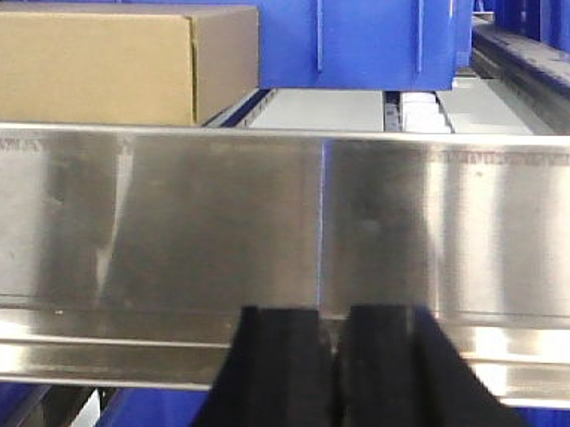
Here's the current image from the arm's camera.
Relative to the camera, the spot at <155, 357> sits at a depth of 27.8 centimeters.
Of the spot at <460, 18> and the steel lip at <327, 226>, the one farther from the camera is the spot at <460, 18>.
When the spot at <390, 366> and the spot at <109, 72> are compared by distance to the camera, the closer is the spot at <390, 366>.
The camera sees the spot at <372, 150> at a depth of 24.1 centimeters.
Straight-line distance, the spot at <155, 357> to the steel lip at <327, 226>: 8.2 centimeters.
Along the camera's viewing axis, the spot at <434, 312> is 25.4 centimeters out.
In this image, the depth of the spot at <229, 87> is roughly 38.7 centimeters.
